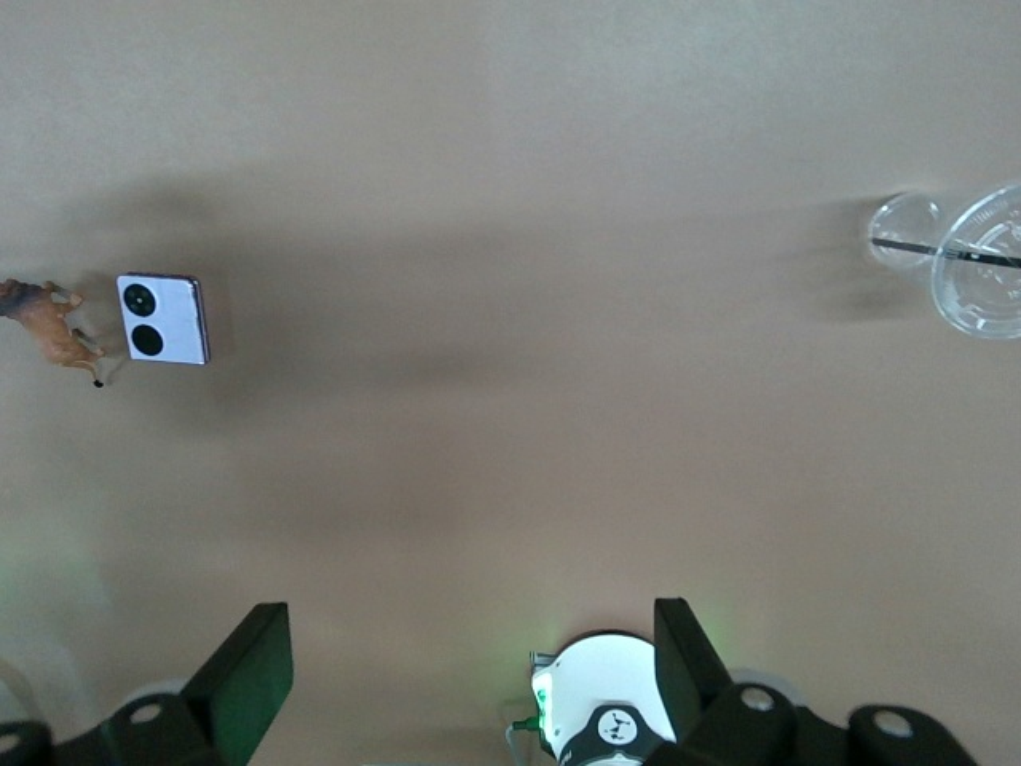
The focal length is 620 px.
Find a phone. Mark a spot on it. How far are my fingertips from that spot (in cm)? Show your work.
Where the fingertips would meet: at (473, 610), depth ≈ 16.4 cm
Phone: at (161, 304), depth ≈ 57.5 cm
Forward = object depth − fingertip depth = 57.5 − 16.4 = 41.1 cm
Right of the fingertips ≈ -32.0 cm
Down from the fingertips ≈ -13.6 cm
Straight-line distance = √(forward² + right² + down²) = √(41.1² + (-32.0)² + (-13.6)²) = 53.8 cm
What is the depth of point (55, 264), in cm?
58.7
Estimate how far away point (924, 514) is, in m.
0.603
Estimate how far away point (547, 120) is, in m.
0.498
